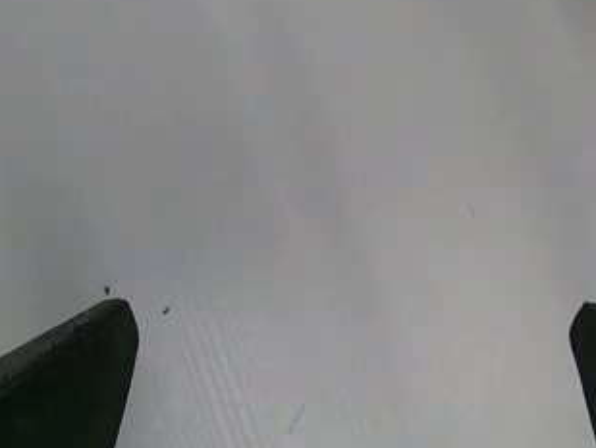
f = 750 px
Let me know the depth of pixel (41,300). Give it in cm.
Looks like 33.8 cm.

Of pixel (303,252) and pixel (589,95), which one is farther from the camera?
Pixel (589,95) is the farther one.

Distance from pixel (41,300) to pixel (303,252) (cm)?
They're about 12.3 cm apart.

